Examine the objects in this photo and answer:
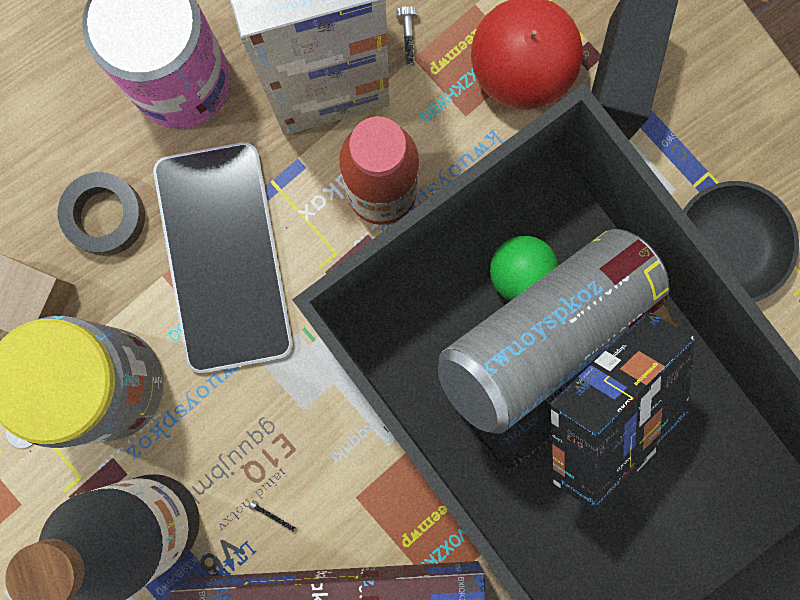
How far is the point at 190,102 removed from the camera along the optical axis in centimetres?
70.1

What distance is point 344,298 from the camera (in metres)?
0.728

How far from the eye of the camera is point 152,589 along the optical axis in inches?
28.77

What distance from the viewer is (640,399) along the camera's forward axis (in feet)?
1.982

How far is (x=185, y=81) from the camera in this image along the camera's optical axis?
0.665 metres

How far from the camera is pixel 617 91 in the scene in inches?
27.36

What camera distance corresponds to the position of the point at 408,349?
741mm

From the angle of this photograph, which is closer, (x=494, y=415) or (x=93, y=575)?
(x=93, y=575)

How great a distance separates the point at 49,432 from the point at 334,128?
0.901ft

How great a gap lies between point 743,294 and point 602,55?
0.666 ft

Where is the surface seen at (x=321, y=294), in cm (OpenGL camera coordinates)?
(-4.3, 0.3, -63.2)

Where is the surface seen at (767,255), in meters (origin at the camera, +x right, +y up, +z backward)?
(0.237, 0.029, -0.744)

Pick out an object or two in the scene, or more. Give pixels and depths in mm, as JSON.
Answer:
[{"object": "bottle", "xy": [379, 170], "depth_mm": 615}]

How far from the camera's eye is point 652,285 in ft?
2.068

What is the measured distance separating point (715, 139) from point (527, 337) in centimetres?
24.7

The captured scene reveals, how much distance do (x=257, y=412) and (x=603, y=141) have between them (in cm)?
27.7

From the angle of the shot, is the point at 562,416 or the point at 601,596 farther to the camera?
the point at 601,596
